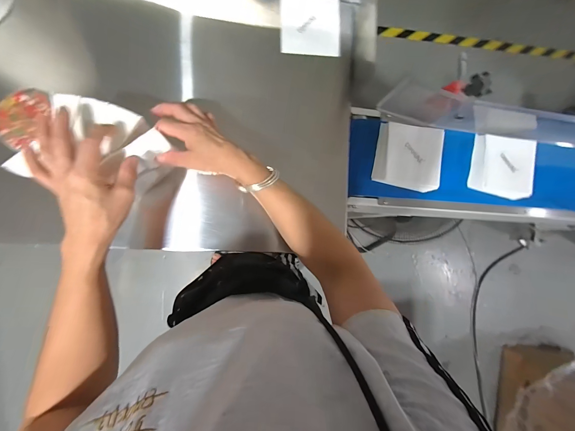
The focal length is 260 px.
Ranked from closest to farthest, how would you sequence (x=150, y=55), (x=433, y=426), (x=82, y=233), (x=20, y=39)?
(x=433, y=426)
(x=82, y=233)
(x=20, y=39)
(x=150, y=55)

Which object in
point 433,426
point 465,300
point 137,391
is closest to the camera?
point 433,426

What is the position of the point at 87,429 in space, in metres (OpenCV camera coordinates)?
(-0.149, 0.159, 0.191)

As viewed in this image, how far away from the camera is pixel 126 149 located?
0.34 metres

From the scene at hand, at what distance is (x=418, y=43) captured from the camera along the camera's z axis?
148.0cm

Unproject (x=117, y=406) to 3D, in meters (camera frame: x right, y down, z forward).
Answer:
(-0.134, 0.151, 0.204)

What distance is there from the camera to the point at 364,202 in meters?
0.53

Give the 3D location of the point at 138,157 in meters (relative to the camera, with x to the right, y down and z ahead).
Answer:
(-0.197, -0.077, 0.341)

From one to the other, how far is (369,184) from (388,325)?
317 millimetres

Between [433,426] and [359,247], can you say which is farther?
[359,247]

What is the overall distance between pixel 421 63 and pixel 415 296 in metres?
1.36

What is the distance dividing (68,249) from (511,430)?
79.80 inches

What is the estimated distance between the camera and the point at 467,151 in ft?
1.85

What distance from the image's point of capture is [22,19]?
1.499ft

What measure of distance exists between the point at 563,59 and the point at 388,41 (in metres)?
1.21

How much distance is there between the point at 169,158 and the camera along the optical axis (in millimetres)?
383

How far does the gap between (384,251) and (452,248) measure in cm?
36.8

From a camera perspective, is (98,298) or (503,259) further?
(503,259)

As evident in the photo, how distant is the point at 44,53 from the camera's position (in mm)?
507

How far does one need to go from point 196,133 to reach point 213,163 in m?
0.04

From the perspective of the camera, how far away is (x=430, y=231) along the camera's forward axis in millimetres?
1318

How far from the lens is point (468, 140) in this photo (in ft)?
1.86

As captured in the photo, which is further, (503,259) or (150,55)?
(503,259)
